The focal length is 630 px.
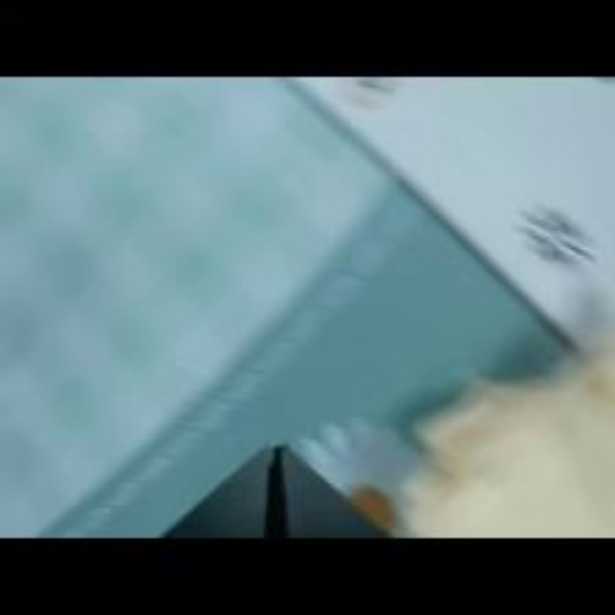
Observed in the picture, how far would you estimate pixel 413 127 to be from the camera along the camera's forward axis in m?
0.47

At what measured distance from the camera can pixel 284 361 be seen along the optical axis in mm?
475

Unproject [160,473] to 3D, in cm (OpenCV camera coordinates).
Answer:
(-8.3, 10.3, 49.1)

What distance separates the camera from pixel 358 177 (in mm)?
475

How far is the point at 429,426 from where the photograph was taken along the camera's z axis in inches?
17.31

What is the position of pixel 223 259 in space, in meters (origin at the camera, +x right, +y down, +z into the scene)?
(-0.034, -0.065, 0.495)

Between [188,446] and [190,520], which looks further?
[188,446]

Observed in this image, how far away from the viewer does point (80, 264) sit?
526 mm

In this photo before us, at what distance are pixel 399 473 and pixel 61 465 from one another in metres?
0.27

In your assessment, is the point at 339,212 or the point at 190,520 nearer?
the point at 190,520

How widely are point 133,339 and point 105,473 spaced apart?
4.36 inches

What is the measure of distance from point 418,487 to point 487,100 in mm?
281

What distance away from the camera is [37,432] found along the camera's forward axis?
0.53 meters

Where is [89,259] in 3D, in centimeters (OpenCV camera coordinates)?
(-14.8, -6.9, 52.5)

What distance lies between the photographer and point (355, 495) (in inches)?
17.86

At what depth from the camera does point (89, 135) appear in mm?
537

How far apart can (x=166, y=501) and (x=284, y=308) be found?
0.574 feet

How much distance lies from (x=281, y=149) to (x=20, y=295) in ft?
0.82

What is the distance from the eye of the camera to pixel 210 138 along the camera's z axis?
0.51m

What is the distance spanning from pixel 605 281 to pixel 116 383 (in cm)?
36.5
